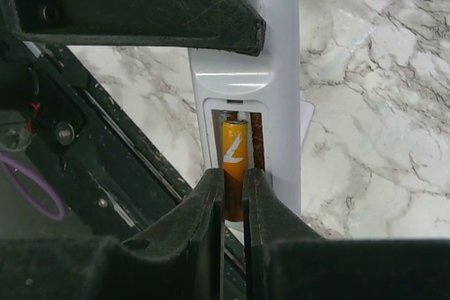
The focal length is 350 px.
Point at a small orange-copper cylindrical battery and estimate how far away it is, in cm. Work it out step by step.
Location: (234, 129)
Endpoints: (235, 121), (235, 220)
Size in pixels = 220 - 121 = 99 px
Real size ≈ 4.2 cm
Distance = focal length · real size / size in pixels = 350 · 4.2 / 99 = 14.8 cm
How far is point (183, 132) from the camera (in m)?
0.40
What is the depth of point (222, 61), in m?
0.13
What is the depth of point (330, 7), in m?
0.33
